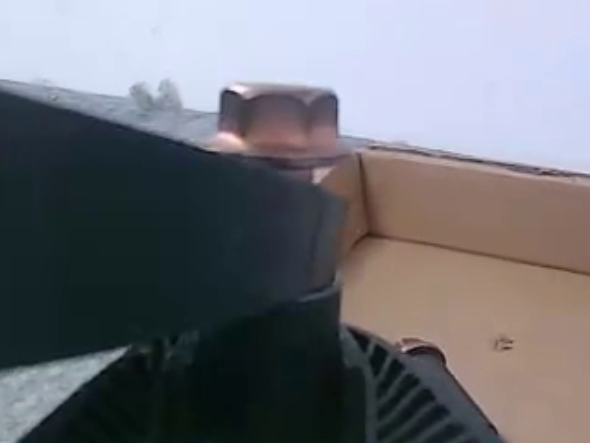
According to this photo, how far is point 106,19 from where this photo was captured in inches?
21.15

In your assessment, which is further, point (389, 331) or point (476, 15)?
point (476, 15)

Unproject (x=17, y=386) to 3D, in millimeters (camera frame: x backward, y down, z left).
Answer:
(-270, 52, 87)

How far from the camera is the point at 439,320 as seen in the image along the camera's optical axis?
29.3 centimetres

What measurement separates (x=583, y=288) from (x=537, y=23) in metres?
0.157

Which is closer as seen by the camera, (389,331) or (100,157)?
(100,157)

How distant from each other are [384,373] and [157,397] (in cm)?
2.8

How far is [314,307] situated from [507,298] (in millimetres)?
212

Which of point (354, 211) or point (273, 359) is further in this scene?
point (354, 211)

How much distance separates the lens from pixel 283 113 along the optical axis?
9.5cm

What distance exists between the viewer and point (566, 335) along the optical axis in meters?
0.282

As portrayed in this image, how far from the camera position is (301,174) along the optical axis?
9.9 cm

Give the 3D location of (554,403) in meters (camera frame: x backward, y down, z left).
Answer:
(-0.251, 0.054, -0.078)

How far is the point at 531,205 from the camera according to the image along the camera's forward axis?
0.315 m

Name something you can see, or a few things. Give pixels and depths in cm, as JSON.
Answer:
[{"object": "dark sleeve", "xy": [271, 434], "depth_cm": 10.9}]

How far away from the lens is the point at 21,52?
23.04 inches

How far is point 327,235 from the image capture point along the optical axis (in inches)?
4.11

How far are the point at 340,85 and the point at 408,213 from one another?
15.3cm
